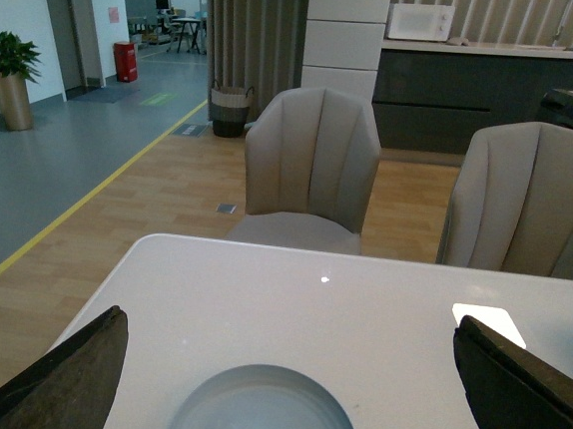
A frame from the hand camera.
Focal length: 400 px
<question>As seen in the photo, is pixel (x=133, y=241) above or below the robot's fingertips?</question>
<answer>above</answer>
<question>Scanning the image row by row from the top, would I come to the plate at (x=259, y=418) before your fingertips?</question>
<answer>no</answer>
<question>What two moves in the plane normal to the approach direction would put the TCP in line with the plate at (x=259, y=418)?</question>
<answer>0.1 centimetres to the left, 33.6 centimetres down</answer>
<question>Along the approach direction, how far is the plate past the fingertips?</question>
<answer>21.5 centimetres</answer>
